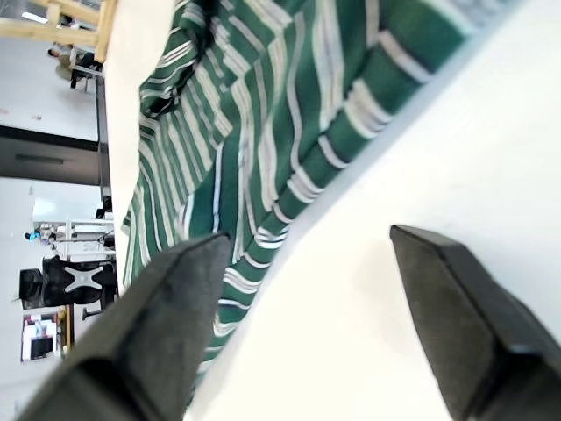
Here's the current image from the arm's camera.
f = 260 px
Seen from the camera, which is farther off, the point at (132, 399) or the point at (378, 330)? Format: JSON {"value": "point at (378, 330)"}
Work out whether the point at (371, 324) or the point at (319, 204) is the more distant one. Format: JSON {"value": "point at (319, 204)"}
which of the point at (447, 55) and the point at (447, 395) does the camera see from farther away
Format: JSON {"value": "point at (447, 55)"}
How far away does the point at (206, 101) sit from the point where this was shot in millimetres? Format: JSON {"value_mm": 220}
